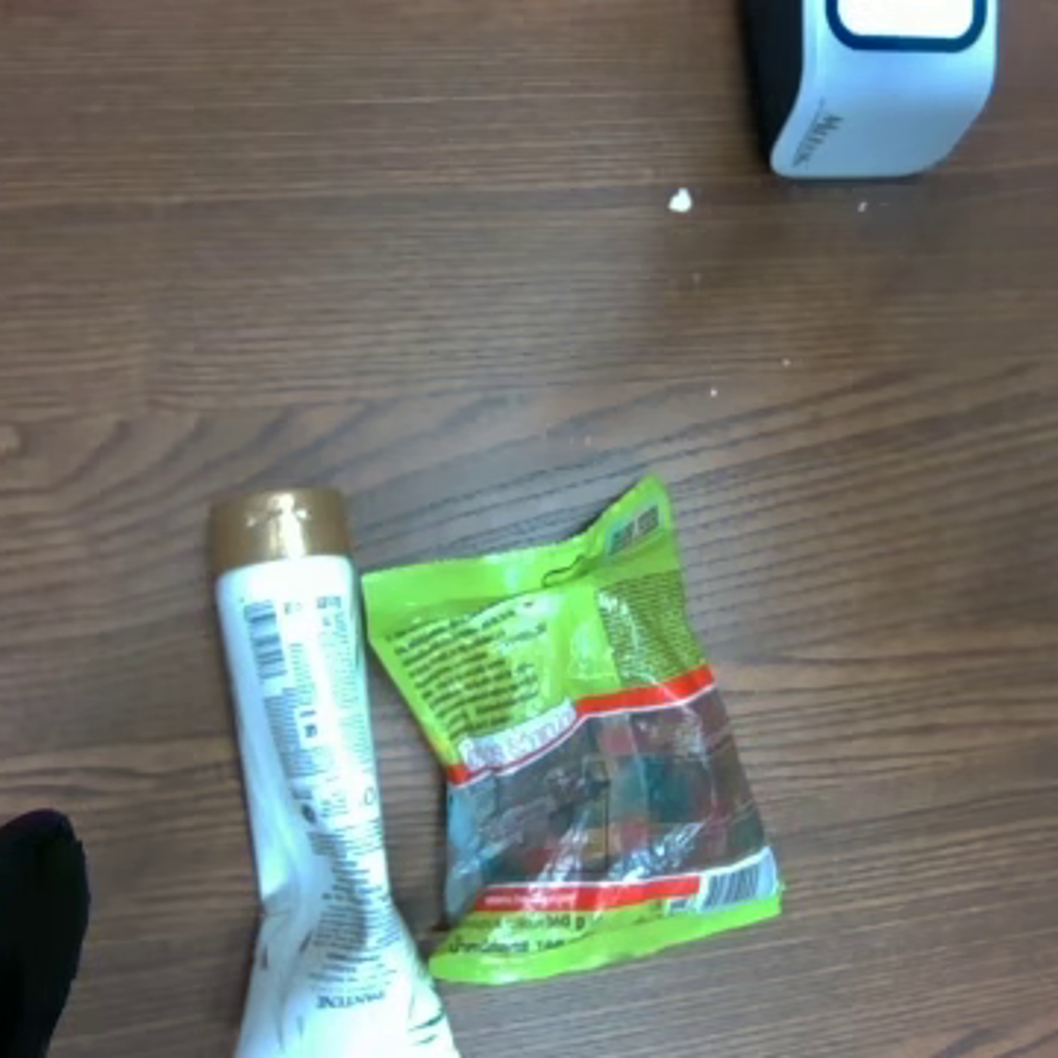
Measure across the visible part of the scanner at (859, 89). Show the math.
Physical size ~ 10.4 cm
Opposite edges: (747, 89), (991, 89)
Size in the image = 991 - 747 = 244 px
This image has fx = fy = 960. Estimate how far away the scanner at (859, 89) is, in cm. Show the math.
Distance = focal length * physical size / size in the image = 960 * 10.4 / 244 = 40.9 cm
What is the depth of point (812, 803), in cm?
39.2
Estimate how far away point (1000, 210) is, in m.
0.462
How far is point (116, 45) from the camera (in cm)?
38.9
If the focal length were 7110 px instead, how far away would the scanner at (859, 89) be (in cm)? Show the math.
Distance = focal length * physical size / size in the image = 7110 * 10.4 / 244 = 303.0 cm
